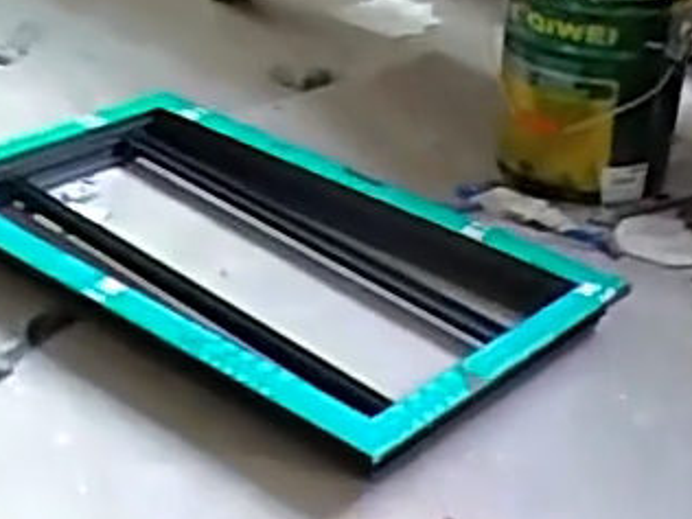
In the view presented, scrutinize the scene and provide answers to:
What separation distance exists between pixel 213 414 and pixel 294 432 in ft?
0.35

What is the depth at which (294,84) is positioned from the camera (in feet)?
7.51

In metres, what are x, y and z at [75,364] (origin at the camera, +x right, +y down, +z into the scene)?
(-0.311, 0.122, 1.478)

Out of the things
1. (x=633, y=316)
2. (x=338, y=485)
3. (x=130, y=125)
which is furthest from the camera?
(x=130, y=125)

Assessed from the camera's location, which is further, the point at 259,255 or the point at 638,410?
the point at 259,255

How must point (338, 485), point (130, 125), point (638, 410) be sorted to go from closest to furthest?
point (338, 485), point (638, 410), point (130, 125)

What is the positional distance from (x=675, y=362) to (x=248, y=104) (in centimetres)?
96.0

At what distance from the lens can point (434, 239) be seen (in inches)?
66.86

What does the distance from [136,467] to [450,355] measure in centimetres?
42.2

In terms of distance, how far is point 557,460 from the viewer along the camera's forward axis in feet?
4.41

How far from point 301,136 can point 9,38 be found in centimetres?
60.1

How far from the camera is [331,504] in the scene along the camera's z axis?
4.215ft

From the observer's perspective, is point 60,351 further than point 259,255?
No

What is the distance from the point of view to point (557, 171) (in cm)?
194.2

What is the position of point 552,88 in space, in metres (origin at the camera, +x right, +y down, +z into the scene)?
(0.302, -0.250, 1.818)

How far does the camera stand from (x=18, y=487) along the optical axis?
1265 millimetres

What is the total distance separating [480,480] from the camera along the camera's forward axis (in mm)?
1300

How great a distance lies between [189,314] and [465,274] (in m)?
0.37

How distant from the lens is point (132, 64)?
2.30 meters

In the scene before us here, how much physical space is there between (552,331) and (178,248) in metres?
0.53

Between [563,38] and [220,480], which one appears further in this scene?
[563,38]

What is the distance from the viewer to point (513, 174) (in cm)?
196.4

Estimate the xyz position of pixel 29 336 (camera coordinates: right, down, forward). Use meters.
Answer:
(-0.366, 0.090, 1.493)
